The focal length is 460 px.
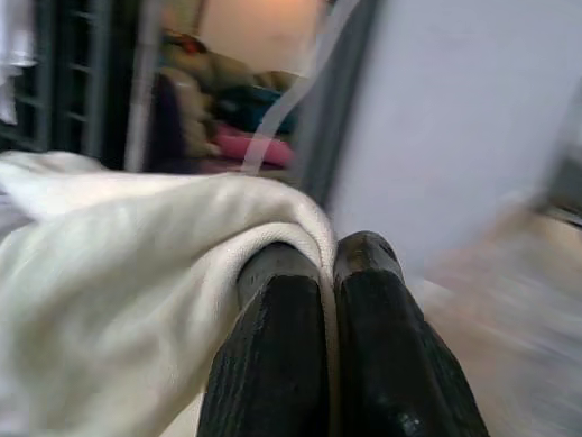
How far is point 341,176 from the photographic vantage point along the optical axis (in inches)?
33.47

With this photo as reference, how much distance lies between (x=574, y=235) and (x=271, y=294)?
54.9 centimetres

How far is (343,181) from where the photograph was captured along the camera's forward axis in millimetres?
850

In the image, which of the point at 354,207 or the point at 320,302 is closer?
the point at 320,302

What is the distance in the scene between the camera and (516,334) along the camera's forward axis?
0.27 meters

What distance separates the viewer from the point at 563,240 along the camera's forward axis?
0.52 meters

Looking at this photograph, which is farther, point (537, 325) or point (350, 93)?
point (350, 93)

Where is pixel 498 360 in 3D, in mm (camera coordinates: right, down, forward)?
(117, 80, 257)

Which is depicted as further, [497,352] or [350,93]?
[350,93]

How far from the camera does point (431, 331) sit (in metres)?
0.07

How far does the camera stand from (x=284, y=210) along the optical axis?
0.10m

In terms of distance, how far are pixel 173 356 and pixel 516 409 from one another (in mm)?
213

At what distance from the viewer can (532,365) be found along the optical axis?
25.1 cm

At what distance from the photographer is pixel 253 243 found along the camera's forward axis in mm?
92

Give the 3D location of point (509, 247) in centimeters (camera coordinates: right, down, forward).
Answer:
(16.8, 2.3, 35.1)

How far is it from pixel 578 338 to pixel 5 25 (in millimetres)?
1432

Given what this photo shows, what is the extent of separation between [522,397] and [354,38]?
2.093 feet

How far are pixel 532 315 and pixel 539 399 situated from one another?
6.1 cm

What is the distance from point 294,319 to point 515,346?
0.24 meters

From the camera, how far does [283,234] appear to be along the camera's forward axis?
9.2 cm

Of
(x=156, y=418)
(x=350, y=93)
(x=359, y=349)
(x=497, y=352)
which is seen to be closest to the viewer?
(x=359, y=349)

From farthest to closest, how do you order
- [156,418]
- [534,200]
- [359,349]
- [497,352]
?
[534,200] → [497,352] → [156,418] → [359,349]

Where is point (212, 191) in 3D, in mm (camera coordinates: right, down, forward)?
(-17, -6, 98)
